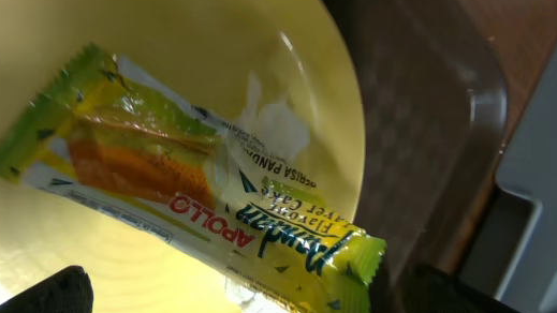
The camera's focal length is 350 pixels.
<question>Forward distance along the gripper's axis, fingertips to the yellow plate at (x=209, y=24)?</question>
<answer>Close to 6.2cm.</answer>
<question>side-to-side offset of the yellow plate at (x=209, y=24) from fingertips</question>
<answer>1.2cm left to line up with the yellow plate at (x=209, y=24).</answer>
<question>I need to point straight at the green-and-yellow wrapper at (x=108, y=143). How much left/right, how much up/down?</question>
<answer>Needs 4.2cm left and 2.8cm up to point at the green-and-yellow wrapper at (x=108, y=143).</answer>
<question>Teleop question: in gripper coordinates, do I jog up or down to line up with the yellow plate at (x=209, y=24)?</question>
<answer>In the gripper's frame, the vertical direction toward the yellow plate at (x=209, y=24) is up.</answer>
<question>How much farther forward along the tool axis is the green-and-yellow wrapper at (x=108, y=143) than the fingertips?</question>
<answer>About 3.1cm along the axis.</answer>
